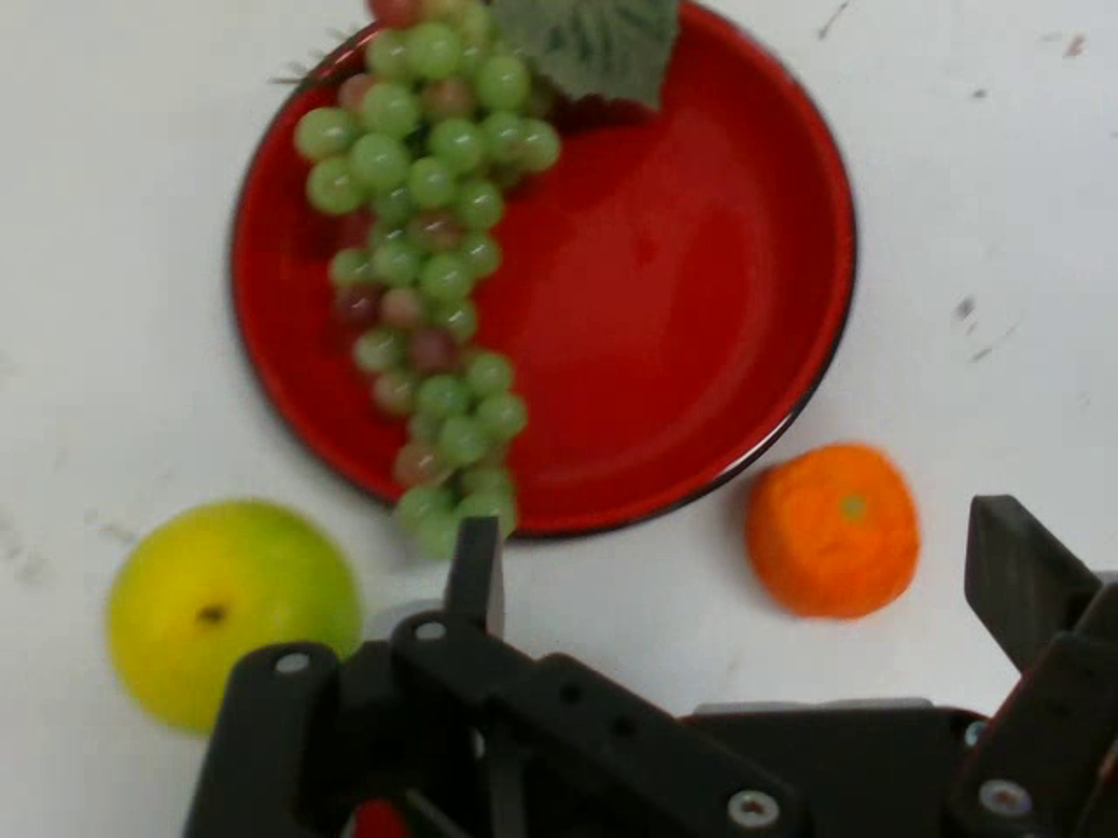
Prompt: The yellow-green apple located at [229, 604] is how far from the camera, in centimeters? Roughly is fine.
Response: 34 cm

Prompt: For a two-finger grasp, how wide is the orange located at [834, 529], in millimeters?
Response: 57 mm

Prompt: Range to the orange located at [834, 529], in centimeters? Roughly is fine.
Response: 34 cm

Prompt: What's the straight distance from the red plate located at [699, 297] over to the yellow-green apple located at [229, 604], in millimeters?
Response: 209 mm

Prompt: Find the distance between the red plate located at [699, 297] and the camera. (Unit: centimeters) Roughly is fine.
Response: 42 cm

